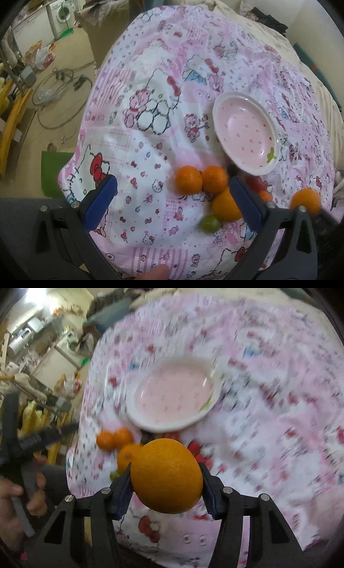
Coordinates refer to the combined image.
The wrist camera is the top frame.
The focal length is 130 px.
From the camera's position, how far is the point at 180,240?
0.158m

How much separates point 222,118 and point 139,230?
9.95 inches

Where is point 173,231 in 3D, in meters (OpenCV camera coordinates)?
(0.001, 0.136, 0.159)

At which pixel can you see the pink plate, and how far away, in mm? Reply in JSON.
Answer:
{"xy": [243, 133], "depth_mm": 268}

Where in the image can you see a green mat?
(56, 170)

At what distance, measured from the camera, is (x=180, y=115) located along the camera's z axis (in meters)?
0.233

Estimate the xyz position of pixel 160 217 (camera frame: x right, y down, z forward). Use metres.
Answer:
(-0.018, 0.112, 0.163)

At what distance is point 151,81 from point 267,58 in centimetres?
54.7

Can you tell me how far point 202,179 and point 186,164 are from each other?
0.037 m

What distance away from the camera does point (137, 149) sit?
0.194 m

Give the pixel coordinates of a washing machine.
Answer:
(62,10)

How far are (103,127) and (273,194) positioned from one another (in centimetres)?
38.0

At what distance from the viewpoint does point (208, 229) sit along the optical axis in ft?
0.533

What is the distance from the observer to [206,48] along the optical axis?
14.61 inches

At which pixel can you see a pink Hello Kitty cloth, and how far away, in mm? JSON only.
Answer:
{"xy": [139, 120], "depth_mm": 206}

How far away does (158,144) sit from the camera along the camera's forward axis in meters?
0.205

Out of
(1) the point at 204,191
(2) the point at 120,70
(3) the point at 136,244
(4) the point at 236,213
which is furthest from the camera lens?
(2) the point at 120,70

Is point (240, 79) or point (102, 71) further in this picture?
point (240, 79)

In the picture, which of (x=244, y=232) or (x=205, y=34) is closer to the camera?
(x=244, y=232)

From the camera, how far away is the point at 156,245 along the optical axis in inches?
5.71

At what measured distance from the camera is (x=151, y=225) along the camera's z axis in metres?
0.155
